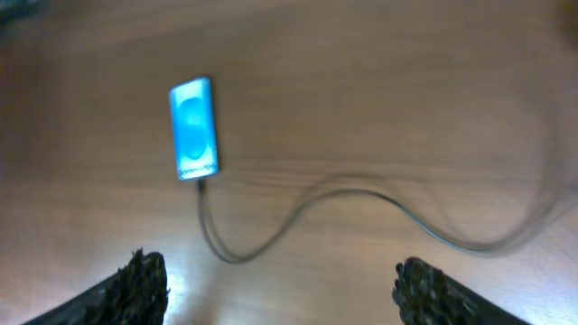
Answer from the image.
Operator: how much left or right till im lined up with the phone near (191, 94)
Options: left: 16 cm | right: 16 cm
Robot: left: 16 cm
Operator: would 20 cm of forward travel leave the gripper short of the phone
Options: No | Yes
Robot: Yes
